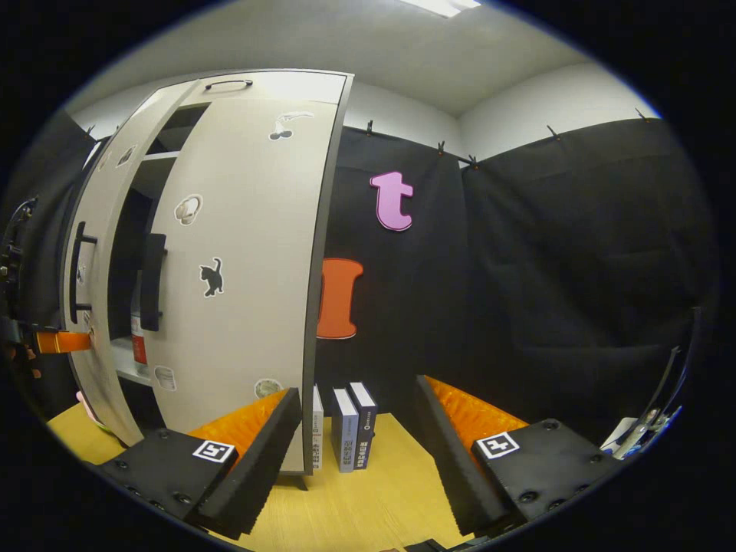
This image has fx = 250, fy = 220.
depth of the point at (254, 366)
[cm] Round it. Somewhere near 31 cm.
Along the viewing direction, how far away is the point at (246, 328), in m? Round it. Estimated at 0.31 m.
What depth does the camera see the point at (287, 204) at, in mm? It's 337 mm away.
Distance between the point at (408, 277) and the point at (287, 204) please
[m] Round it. About 0.74 m.
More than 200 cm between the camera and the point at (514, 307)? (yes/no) No.
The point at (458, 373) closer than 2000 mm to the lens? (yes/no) Yes.
